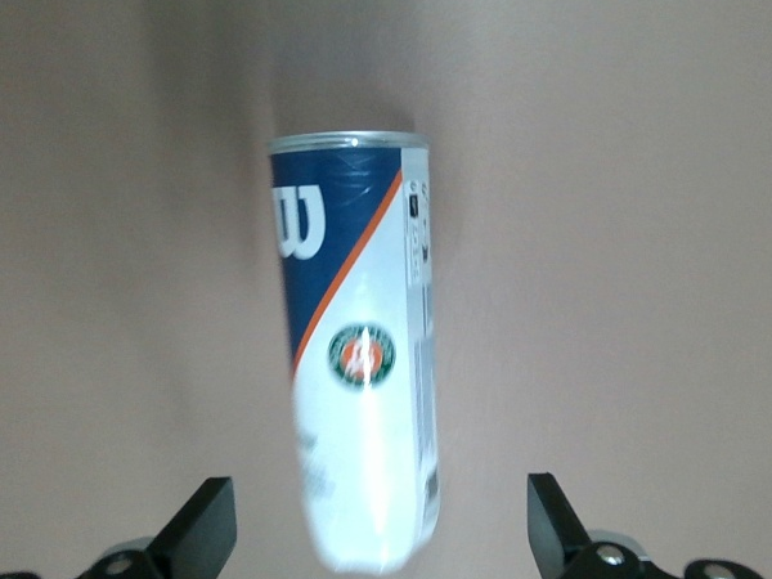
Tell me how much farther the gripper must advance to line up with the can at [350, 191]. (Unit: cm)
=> Approx. 3.4 cm.
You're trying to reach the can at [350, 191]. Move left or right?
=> left
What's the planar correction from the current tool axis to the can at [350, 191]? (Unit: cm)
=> 1.3 cm left, 9.8 cm up.
